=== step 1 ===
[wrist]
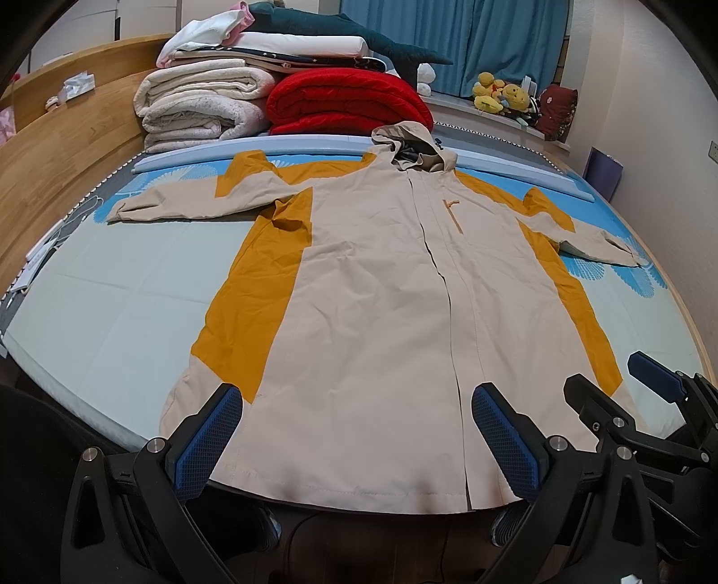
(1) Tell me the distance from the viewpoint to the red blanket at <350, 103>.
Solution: 72 cm
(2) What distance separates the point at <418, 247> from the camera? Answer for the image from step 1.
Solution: 42 cm
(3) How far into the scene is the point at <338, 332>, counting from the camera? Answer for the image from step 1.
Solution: 31 cm
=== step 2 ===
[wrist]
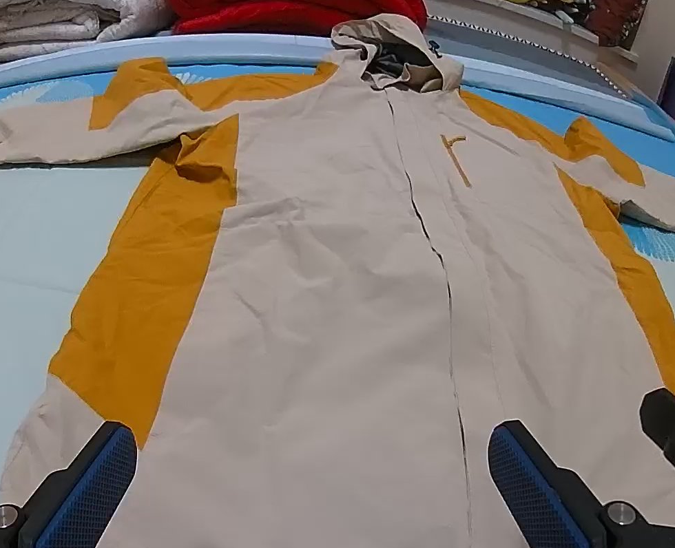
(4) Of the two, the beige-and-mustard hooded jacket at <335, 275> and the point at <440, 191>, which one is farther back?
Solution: the point at <440, 191>
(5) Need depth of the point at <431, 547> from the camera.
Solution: 21 cm
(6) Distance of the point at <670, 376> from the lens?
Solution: 32 cm
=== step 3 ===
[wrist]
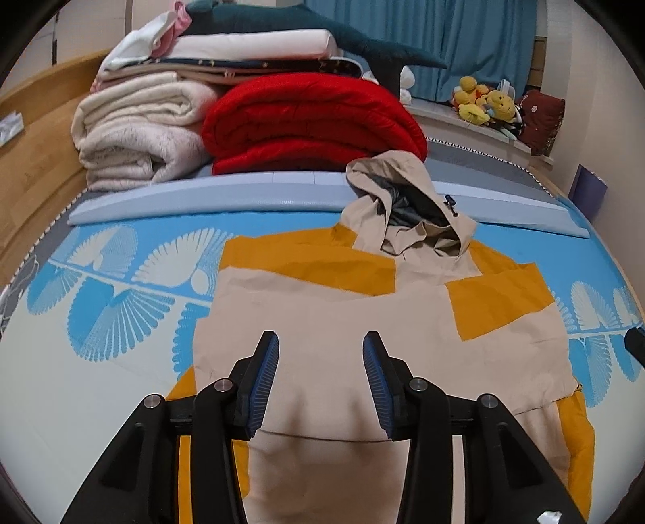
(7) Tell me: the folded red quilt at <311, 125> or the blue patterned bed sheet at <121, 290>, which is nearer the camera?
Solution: the blue patterned bed sheet
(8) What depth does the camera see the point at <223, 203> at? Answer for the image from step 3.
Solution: 47 cm
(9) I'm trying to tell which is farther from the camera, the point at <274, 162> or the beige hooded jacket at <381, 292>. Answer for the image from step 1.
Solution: the point at <274, 162>
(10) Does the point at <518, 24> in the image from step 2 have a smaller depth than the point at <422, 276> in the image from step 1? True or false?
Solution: false
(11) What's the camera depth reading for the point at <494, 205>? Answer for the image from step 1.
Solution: 57 cm
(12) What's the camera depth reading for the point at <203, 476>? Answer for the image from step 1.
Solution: 7 cm
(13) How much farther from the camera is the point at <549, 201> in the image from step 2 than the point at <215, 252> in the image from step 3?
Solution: 10 cm
